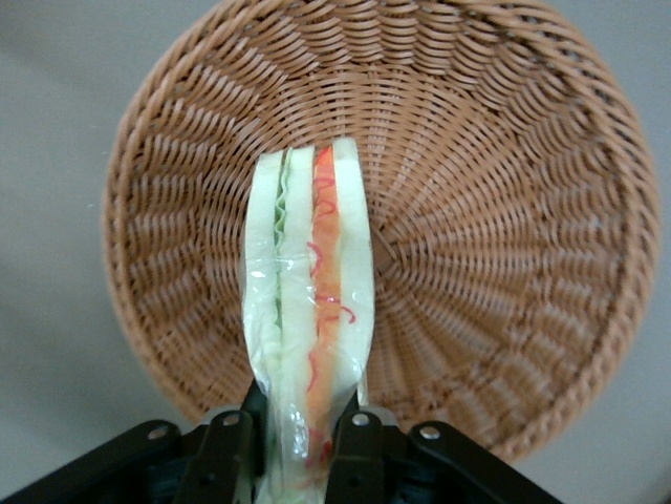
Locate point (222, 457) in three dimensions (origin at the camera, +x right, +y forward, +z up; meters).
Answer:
(-0.027, 0.094, -0.047)

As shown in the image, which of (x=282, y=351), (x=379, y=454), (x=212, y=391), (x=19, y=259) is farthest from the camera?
(x=19, y=259)

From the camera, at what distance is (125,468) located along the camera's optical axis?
96 millimetres

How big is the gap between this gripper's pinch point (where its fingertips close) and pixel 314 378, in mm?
31

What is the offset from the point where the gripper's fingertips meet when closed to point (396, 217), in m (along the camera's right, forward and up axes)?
(0.048, 0.085, 0.077)

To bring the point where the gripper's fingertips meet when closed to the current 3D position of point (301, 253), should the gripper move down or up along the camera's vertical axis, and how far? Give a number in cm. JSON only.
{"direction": "up", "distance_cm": 5.4}

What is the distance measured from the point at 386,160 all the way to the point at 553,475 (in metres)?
0.264

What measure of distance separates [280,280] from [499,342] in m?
0.177

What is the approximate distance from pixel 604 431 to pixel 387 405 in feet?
0.523

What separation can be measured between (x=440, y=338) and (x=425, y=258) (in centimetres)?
5.5

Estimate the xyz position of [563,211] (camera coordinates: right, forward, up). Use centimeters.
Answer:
(12.7, 22.8, 2.6)

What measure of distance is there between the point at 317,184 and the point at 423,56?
0.370 ft

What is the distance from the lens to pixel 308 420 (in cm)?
13.1

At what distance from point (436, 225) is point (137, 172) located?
173 millimetres

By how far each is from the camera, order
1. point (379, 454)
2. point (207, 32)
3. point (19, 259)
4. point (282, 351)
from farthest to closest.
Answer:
1. point (19, 259)
2. point (207, 32)
3. point (282, 351)
4. point (379, 454)

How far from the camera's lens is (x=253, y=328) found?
0.141m

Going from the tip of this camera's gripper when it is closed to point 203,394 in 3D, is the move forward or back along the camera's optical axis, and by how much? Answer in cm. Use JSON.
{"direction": "forward", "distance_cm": 9.4}

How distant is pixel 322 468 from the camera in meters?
0.129

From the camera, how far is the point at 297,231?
15.1 cm

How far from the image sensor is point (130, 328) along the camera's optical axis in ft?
0.788

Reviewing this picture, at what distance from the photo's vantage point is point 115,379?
314 millimetres

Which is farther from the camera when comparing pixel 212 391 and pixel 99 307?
pixel 99 307

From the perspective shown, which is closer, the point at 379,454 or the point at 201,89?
the point at 379,454

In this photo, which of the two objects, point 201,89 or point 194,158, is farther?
point 194,158

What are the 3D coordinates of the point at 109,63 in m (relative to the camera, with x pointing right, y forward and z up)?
(-0.144, 0.255, 0.122)

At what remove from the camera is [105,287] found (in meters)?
0.295

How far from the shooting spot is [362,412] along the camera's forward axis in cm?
12.0
